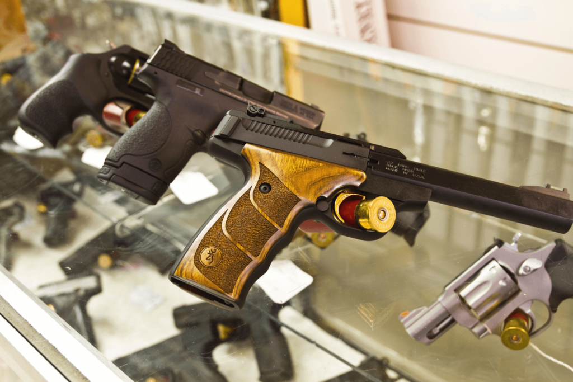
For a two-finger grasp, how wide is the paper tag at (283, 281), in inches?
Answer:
1.7 in.
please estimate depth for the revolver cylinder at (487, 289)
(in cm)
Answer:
37.5 cm.
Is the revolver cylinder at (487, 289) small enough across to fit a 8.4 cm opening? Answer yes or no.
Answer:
Yes.
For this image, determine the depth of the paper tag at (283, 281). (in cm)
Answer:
41.5 cm.
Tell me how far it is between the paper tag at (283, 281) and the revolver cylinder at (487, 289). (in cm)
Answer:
15.7 cm.
